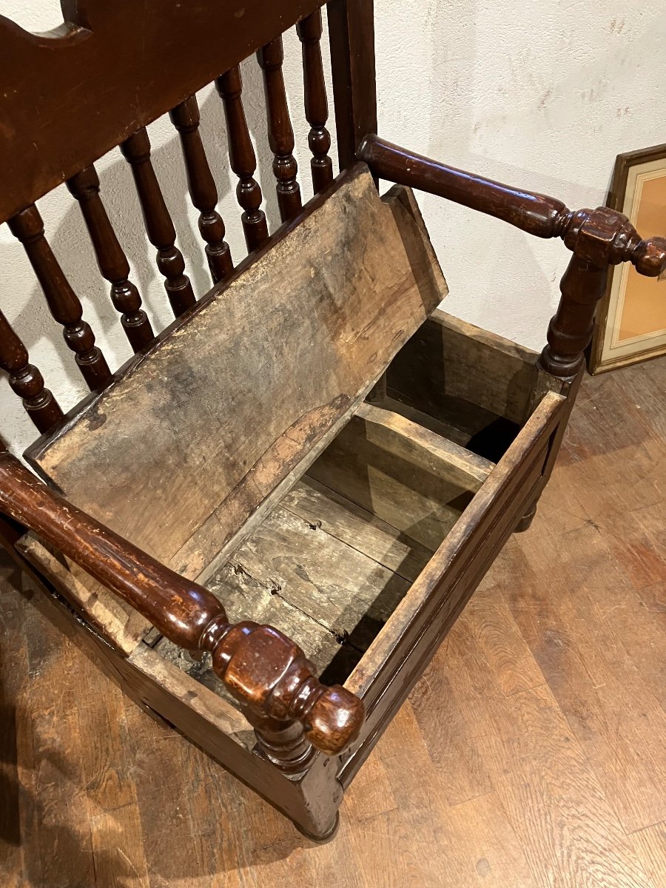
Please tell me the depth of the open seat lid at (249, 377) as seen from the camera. 143.1 centimeters
